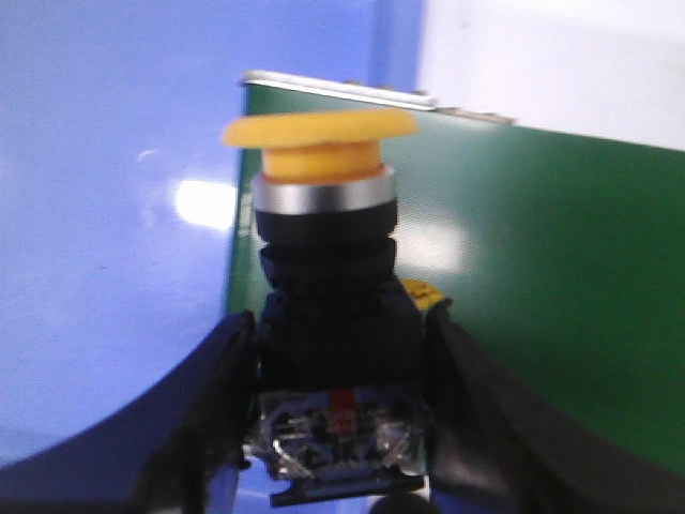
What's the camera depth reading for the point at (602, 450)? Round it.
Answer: 7cm.
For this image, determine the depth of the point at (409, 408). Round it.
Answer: 12cm.
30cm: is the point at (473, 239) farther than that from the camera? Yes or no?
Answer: No.
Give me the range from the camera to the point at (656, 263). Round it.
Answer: 22cm.
